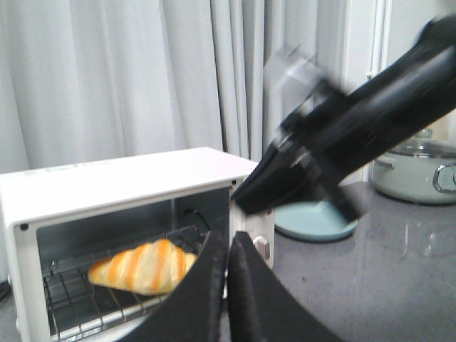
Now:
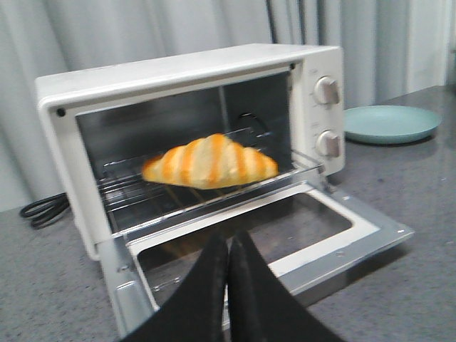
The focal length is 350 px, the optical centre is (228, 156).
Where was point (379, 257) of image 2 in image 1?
out of view
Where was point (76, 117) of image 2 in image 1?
[37, 230]
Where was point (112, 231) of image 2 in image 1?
[51, 333]
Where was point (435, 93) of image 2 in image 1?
[359, 189]
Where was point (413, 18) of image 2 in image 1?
hidden
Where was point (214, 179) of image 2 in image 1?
[155, 287]
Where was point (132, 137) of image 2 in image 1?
[82, 228]
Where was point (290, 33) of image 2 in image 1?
[236, 133]
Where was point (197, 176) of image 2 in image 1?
[141, 283]
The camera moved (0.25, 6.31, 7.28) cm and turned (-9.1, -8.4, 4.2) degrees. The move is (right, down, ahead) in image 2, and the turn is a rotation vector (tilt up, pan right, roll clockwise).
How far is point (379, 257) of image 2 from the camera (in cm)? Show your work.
In image 1: out of view, so can't triangulate
Depth ≈ 37.2 cm
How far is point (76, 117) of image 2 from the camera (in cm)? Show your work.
In image 1: (37, 230)
Lens distortion: small
Corrected for the turn = (37, 230) rotated by (9.1, 8.4, -4.2) degrees = (106, 181)
Shift in y = 181 - 117 = 64 px
Pixels from centre = 181 - 156 = 25 px
Depth = (focal length × move down - pixels from centre × move ahead) / shift = (350 × 6.31 - 25 × 7.28) / 64 = (2208.5 - 182) / 64 = 2026.5 / 64 = 31.7 cm
